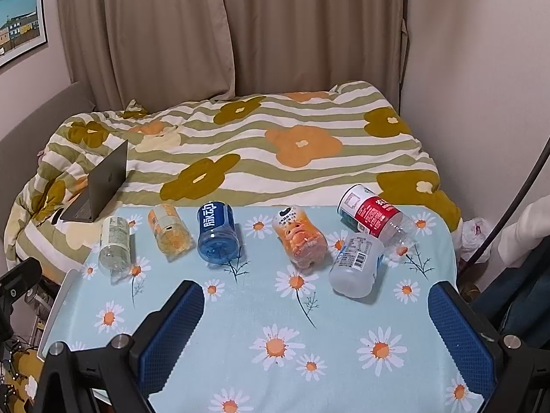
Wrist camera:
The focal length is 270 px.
> In this picture, how far from the camera is the light-blue daisy cloth? Use a full sentence.
Looking through the camera, the light-blue daisy cloth is about 11.5 inches away.
> How much is the width of the red label? Use a full sentence.
To fit around the red label, the fingers should spread 2.0 inches.
> Which is more close to camera, the red label or the laptop? Use a full sentence.
When the red label and the laptop are compared by distance to the camera, the closer is the red label.
